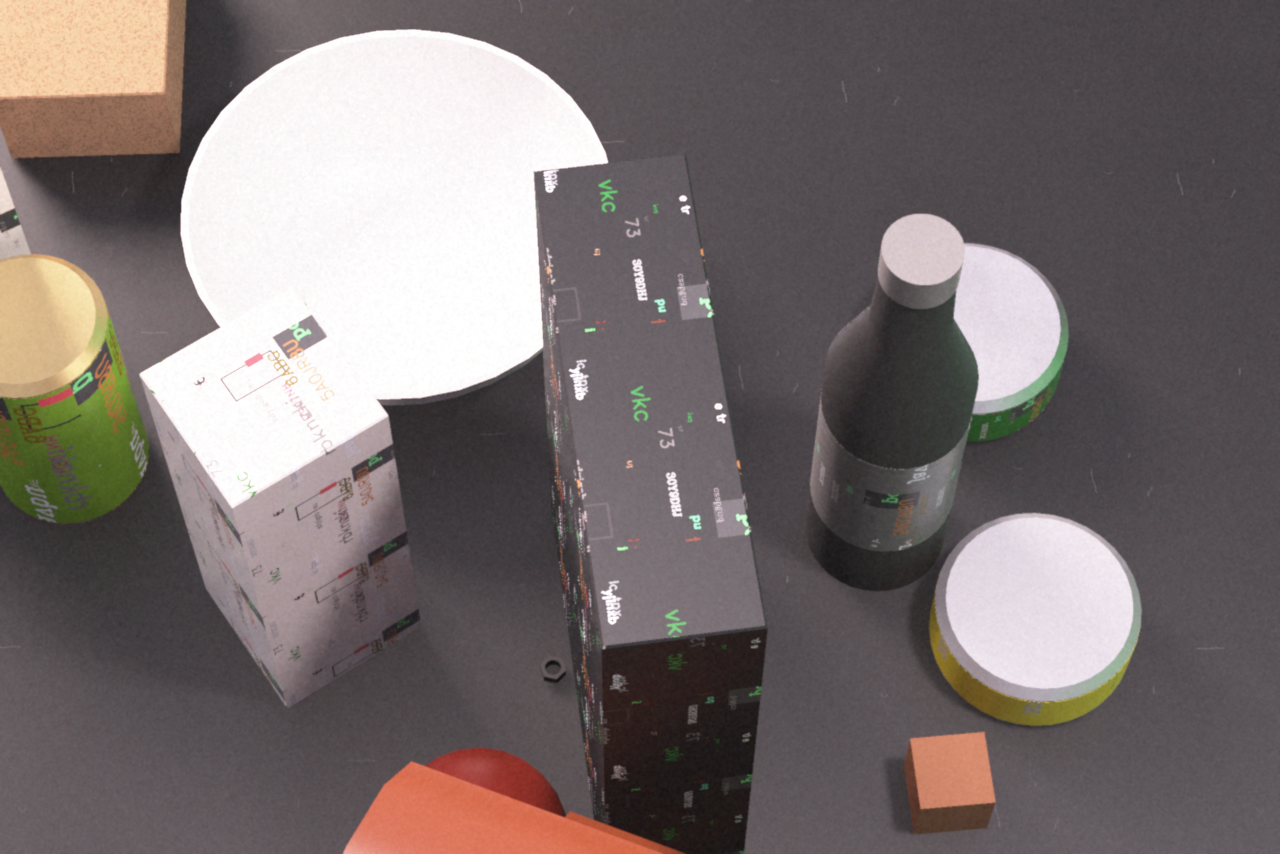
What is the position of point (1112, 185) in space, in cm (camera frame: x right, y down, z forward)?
(21.6, -11.1, 133.0)

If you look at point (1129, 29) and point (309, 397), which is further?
point (1129, 29)

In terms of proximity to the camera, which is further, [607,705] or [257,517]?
[257,517]

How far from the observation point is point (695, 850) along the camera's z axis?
111.3 cm

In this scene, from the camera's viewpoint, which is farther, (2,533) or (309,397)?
(2,533)

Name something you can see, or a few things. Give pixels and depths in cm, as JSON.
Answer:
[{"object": "can", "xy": [64, 396], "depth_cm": 115.2}]

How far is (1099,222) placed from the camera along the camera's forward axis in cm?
132.1

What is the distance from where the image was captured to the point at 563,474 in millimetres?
1068

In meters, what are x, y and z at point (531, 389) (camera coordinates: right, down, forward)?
(-0.048, -0.017, 1.280)

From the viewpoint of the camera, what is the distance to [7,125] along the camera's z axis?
131.1cm

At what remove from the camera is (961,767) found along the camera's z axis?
116.6 cm

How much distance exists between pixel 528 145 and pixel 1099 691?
1.162 feet

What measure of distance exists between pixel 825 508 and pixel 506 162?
23.7 centimetres

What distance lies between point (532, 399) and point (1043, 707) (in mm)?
264

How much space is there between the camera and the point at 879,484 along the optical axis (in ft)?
3.761

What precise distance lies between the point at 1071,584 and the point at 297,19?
46.0 centimetres

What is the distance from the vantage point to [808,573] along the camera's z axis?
4.065 feet

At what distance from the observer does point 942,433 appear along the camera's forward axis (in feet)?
3.657
